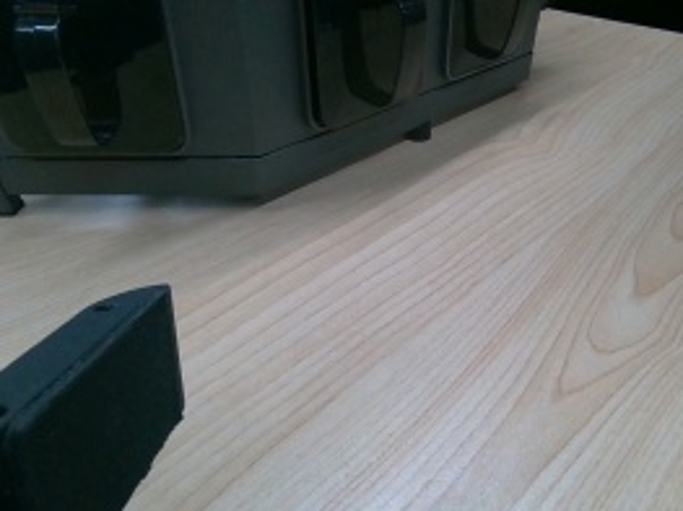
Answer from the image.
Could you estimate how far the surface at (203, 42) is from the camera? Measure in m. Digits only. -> 0.247
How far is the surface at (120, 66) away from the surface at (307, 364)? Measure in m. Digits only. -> 0.151
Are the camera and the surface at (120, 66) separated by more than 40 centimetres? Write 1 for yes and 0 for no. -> 0
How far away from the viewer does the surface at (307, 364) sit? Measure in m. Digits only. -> 0.206
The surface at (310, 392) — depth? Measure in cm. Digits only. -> 19.5
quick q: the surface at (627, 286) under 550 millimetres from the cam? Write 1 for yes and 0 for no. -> 1
